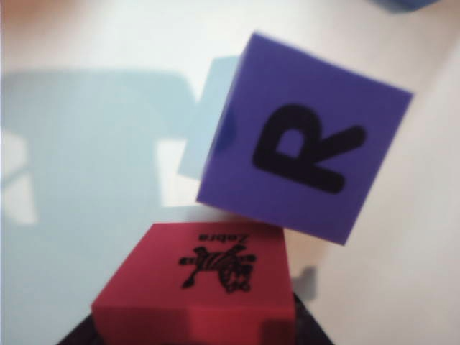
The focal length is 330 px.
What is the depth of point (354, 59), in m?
0.142
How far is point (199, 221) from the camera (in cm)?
15.5
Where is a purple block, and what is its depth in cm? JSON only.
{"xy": [307, 127], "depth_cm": 9.6}
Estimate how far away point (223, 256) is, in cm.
10.1
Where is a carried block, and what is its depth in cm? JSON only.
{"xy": [197, 283], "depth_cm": 8.7}
